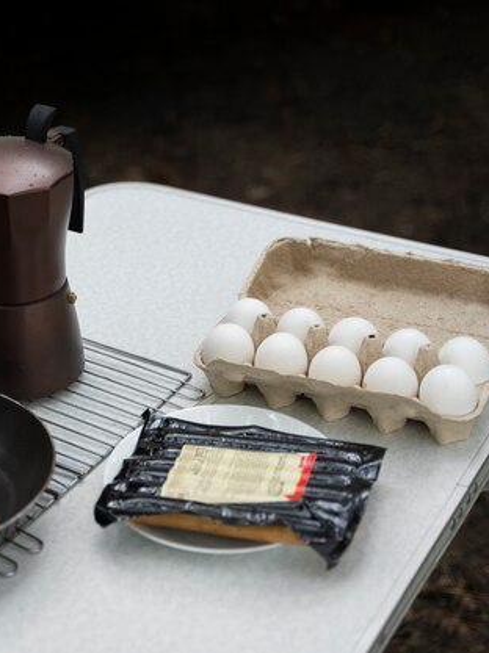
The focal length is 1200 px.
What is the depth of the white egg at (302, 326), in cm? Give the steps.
Opposite edges: (286, 311), (321, 326)
Real size ≈ 3.8 cm
Apparent size = √((321 - 286)² + (326 - 311)²) = 38 px
Distance = focal length × real size / apparent size = 1200 × 3.8 / 38 = 120.0 cm
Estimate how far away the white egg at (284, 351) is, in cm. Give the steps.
Opposite edges: (254, 358), (307, 358)
Real size ≈ 5.2 cm
Apparent size = 307 - 254 = 53 px
Distance = focal length × real size / apparent size = 1200 × 5.2 / 53 = 117.7 cm
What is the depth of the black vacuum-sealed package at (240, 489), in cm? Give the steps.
Opposite edges: (120, 465), (365, 511)
Real size ≈ 21.4 cm
Apparent size = √((365 - 120)² + (511 - 465)²) = 249 px
Distance = focal length × real size / apparent size = 1200 × 21.4 / 249 = 103.1 cm
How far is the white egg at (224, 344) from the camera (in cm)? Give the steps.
Opposite edges: (200, 347), (254, 346)
Real size ≈ 5.3 cm
Apparent size = √((254 - 200)² + (347 - 346)²) = 54 px
Distance = focal length × real size / apparent size = 1200 × 5.3 / 54 = 117.8 cm
